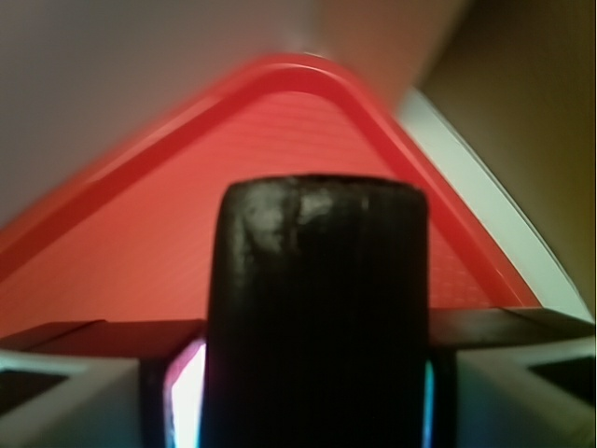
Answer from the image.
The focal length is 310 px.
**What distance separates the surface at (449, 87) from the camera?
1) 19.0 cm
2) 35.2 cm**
1

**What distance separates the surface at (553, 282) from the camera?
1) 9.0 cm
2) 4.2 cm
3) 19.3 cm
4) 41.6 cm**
3

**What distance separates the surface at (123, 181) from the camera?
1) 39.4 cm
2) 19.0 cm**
2

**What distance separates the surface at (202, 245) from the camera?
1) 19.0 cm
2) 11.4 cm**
1

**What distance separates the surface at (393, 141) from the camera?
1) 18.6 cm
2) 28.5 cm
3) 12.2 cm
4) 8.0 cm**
1

